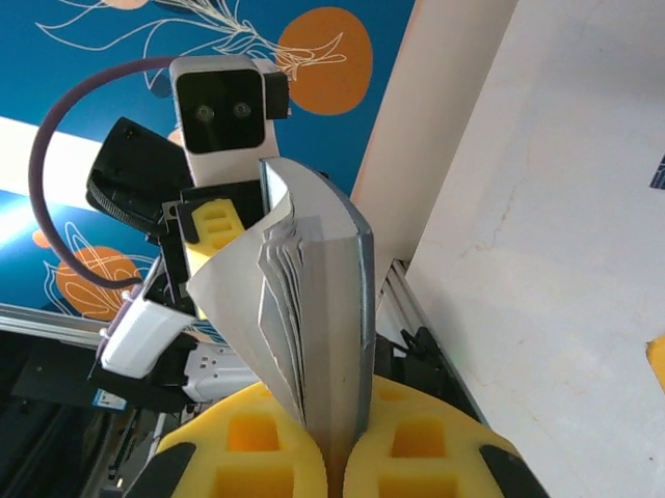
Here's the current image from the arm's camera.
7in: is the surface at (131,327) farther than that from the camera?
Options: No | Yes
Yes

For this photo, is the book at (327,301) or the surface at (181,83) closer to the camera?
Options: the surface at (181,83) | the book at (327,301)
the book at (327,301)

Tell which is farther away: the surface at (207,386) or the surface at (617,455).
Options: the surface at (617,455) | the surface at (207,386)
the surface at (207,386)

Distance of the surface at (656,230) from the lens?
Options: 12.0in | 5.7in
12.0in

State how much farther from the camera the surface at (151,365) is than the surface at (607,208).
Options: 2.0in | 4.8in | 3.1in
4.8in

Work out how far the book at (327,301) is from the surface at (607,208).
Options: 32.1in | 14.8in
14.8in

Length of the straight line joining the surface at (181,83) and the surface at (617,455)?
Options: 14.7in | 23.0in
14.7in

